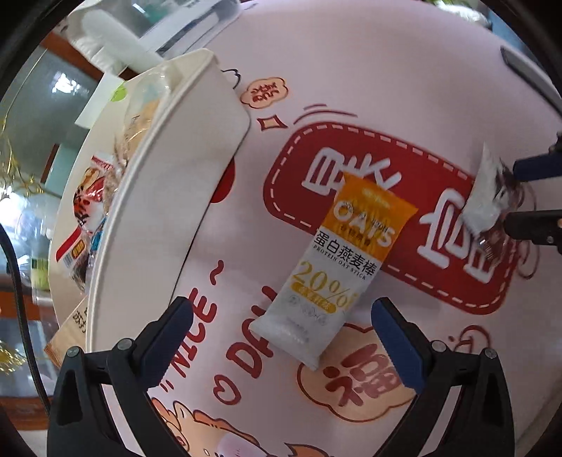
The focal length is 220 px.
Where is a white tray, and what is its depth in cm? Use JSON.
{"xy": [168, 168], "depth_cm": 12.3}
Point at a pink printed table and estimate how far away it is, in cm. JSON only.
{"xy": [368, 87], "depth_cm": 14.6}
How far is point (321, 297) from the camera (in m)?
0.116
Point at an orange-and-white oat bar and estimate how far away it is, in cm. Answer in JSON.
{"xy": [337, 260], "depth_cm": 11.6}
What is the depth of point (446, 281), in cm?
10.5
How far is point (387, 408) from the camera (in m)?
0.100
